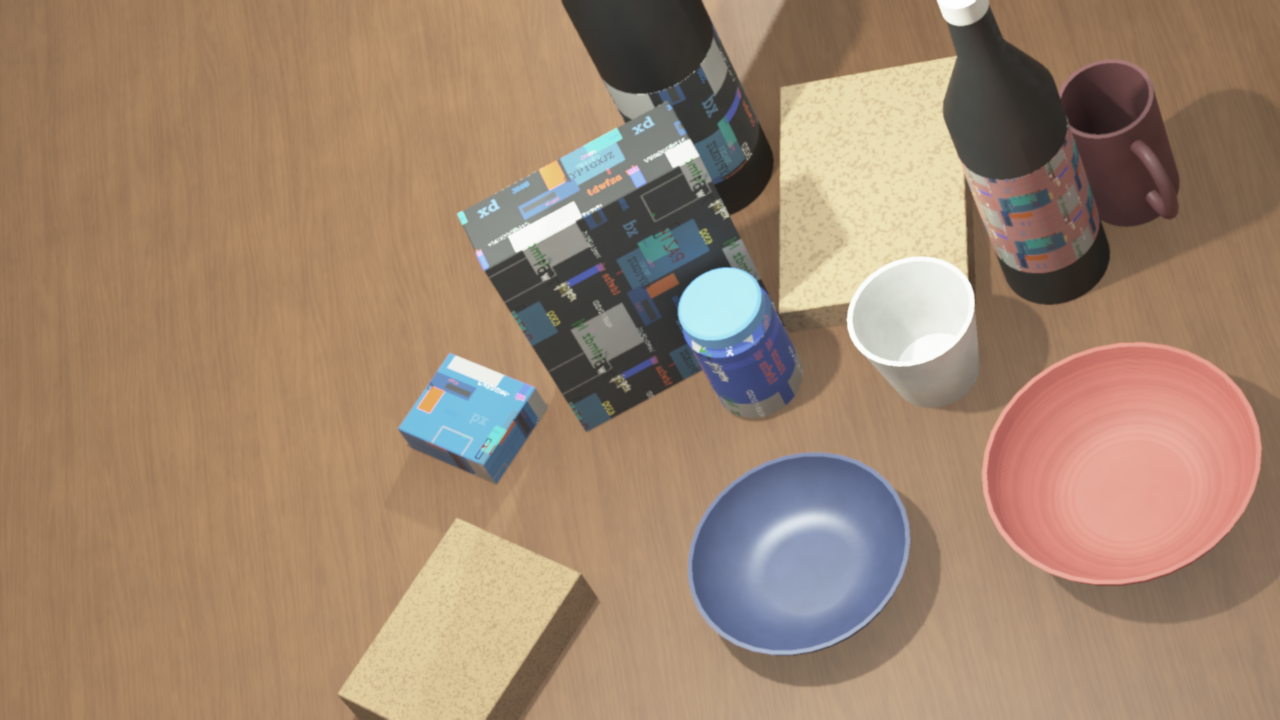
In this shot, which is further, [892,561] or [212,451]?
[212,451]

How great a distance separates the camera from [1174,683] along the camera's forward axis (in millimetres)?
1898

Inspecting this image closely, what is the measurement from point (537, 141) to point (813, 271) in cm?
29.5

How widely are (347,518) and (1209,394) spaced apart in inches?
24.74

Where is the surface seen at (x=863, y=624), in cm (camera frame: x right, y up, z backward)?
(14.6, -17.2, -195.2)

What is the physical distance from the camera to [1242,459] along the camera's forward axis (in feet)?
6.369

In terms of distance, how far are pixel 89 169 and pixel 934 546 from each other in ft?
2.740

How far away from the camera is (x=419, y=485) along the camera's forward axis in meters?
2.171

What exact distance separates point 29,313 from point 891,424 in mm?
736

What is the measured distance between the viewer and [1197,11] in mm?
2181

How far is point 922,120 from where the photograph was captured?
2.172 meters

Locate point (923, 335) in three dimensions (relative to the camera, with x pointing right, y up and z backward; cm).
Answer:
(19.8, 1.7, -209.6)

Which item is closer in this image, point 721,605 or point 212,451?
point 721,605

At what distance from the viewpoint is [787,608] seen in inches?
79.23

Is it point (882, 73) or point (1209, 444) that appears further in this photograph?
point (882, 73)

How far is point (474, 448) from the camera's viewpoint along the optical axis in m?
2.137

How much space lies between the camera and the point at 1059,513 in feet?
6.513
